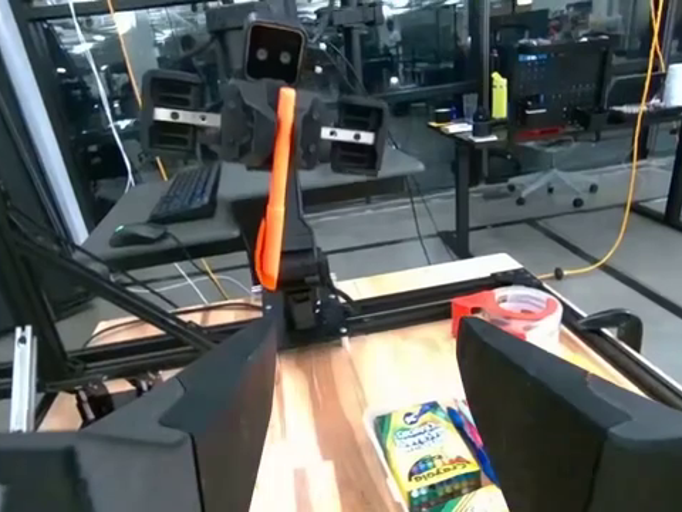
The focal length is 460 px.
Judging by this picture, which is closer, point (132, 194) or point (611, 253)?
point (132, 194)

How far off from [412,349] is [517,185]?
11.013ft

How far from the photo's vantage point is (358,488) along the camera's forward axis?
1.478 feet

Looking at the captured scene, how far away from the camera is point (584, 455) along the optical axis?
0.206 feet

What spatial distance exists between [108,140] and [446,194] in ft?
8.805

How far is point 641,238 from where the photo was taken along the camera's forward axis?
279.0 cm

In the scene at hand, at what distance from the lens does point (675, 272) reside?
93.45 inches

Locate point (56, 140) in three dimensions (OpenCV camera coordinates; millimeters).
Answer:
(-1995, -810, 3138)

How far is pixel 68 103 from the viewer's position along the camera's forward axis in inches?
129.72

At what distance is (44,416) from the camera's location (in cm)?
59.6

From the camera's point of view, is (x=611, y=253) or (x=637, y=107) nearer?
(x=637, y=107)

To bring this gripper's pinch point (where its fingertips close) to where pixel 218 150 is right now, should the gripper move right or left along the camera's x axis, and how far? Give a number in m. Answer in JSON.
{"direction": "left", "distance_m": 0.101}

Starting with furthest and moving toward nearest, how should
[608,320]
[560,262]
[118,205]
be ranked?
[560,262]
[118,205]
[608,320]

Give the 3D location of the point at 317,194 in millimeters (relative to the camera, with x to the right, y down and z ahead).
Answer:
(-52, -135, 1007)

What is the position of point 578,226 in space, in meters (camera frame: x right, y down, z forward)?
(1.556, -0.191, 3.039)

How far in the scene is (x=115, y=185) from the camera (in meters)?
3.491

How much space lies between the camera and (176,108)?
33.0cm

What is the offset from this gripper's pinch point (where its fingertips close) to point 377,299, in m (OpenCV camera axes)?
(0.052, 0.053, 0.650)

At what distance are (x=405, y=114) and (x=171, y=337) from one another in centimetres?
320.2

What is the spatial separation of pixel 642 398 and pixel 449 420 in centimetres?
44.1

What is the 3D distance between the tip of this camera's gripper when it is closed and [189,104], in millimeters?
287

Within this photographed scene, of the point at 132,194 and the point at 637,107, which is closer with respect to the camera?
the point at 132,194

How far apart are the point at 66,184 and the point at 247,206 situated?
2.826 meters

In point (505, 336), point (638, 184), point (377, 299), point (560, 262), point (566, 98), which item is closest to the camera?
point (505, 336)

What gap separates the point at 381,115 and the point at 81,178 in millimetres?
3587

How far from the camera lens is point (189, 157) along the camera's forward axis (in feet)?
1.139

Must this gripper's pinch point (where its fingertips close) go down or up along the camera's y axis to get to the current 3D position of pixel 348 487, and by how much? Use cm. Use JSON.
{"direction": "down", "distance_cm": 21.0}
